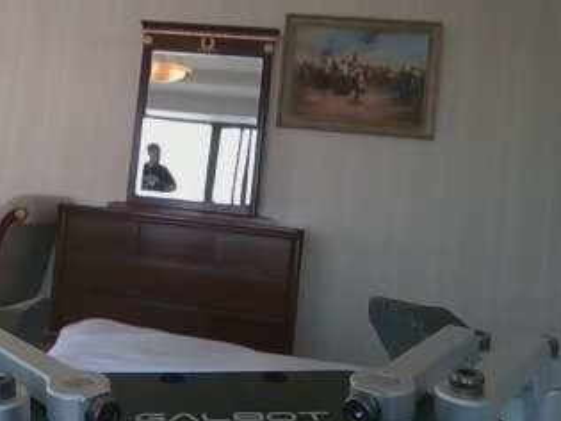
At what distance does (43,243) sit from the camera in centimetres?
335.8

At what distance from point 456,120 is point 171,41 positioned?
151.3 cm

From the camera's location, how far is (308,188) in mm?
3695

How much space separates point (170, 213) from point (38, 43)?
1303 millimetres

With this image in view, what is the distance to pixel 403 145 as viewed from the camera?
145.30 inches

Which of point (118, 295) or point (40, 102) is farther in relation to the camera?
point (40, 102)

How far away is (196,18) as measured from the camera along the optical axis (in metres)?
3.684

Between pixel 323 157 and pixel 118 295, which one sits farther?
pixel 323 157

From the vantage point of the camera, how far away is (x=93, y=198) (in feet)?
12.123

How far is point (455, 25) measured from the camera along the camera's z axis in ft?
12.075

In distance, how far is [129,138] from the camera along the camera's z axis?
12.111ft

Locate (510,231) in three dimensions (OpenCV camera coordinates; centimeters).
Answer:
(111.5, 9.2, 369.2)

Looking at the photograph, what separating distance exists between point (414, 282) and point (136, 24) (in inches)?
77.80

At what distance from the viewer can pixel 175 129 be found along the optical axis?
3.651 meters

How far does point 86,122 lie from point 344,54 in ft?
4.647

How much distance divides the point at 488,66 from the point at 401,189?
75.9 cm

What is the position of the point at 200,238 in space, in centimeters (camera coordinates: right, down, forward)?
(-37.1, 12.5, 322.2)

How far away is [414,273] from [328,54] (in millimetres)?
1193

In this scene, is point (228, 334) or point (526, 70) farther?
point (526, 70)

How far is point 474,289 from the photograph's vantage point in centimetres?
369.6

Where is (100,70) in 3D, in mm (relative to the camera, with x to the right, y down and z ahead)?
(-976, -759, 3688)
